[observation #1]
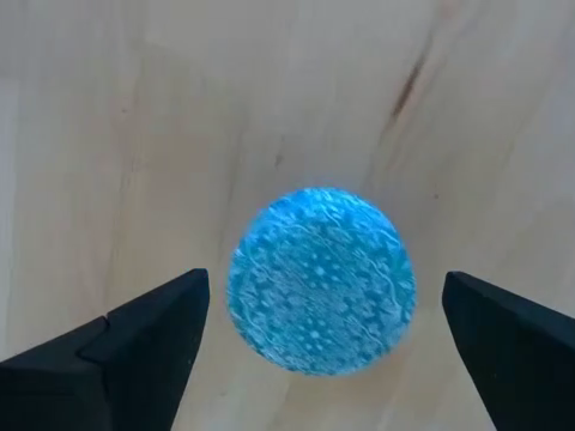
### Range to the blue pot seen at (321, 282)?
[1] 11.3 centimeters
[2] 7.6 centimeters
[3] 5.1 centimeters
1

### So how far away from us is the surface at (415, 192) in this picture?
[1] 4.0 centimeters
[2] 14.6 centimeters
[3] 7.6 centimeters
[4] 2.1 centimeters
2

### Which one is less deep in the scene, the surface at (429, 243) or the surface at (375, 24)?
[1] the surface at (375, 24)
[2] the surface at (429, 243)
1

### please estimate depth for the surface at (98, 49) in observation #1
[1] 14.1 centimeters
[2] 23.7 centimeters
1

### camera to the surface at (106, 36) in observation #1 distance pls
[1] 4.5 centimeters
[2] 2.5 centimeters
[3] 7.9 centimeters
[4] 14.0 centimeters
4

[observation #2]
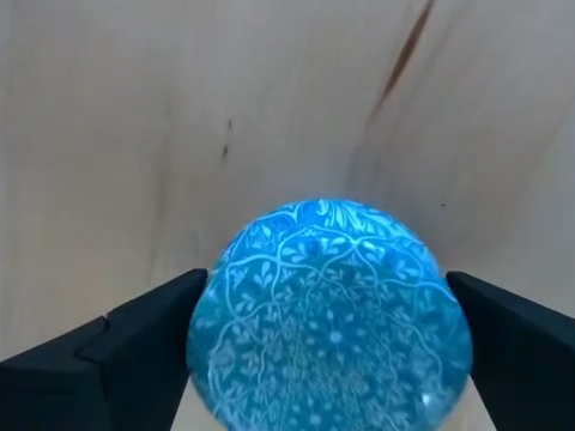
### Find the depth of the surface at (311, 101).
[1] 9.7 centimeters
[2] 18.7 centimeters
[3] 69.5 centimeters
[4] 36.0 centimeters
1

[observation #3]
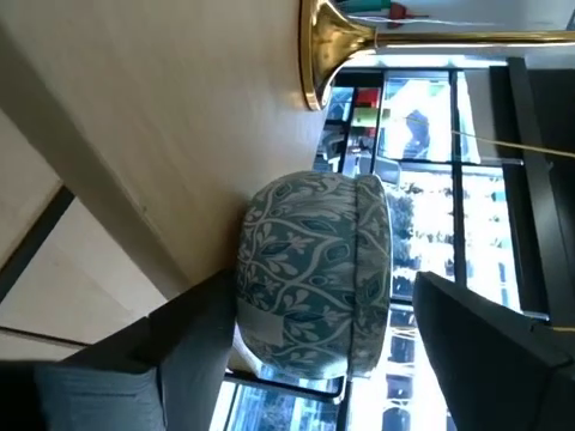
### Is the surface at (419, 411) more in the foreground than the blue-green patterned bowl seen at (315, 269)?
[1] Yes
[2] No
2

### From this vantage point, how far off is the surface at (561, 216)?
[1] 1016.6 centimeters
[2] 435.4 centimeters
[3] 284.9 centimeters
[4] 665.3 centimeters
3

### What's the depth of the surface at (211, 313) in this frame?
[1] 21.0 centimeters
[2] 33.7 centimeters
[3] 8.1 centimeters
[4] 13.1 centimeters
3

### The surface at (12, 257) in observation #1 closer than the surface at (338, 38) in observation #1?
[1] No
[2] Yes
1

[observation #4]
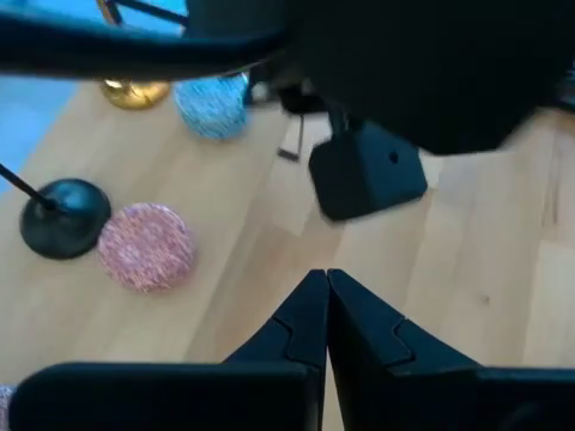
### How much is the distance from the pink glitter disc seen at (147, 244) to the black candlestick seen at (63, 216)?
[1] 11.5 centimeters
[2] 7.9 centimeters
2

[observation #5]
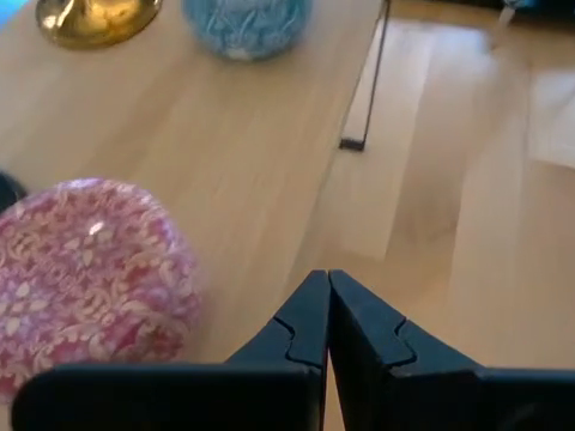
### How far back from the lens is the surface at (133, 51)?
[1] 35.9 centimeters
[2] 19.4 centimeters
2

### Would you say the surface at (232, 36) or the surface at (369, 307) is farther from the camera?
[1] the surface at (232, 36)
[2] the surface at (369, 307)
1

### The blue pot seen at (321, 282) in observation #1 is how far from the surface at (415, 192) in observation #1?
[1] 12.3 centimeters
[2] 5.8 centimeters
2

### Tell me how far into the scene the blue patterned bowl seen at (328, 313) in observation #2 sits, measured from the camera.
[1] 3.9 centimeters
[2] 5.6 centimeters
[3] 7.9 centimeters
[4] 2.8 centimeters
3

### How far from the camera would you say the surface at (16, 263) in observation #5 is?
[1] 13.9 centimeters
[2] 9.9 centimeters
2

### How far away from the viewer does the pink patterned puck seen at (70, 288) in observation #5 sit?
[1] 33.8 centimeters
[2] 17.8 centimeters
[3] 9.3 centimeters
3

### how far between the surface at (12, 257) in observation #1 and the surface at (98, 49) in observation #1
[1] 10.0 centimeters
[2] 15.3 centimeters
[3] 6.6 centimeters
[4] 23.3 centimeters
1

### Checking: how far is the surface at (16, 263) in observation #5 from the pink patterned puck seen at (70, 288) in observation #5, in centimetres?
1.9 centimeters

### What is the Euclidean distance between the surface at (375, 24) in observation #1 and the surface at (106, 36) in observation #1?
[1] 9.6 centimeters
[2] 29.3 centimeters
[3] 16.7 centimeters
1

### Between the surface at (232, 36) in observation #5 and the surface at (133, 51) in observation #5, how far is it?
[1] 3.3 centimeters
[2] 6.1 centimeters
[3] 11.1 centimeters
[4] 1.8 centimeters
2

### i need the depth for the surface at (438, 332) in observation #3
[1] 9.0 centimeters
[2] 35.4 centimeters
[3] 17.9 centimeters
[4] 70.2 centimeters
1

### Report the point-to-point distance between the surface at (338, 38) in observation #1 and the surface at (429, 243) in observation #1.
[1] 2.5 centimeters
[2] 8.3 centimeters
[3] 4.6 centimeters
2

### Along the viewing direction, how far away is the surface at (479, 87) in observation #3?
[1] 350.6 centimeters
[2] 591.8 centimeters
1

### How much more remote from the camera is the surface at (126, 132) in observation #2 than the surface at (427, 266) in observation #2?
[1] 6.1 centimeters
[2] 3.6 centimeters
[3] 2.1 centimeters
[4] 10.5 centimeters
3

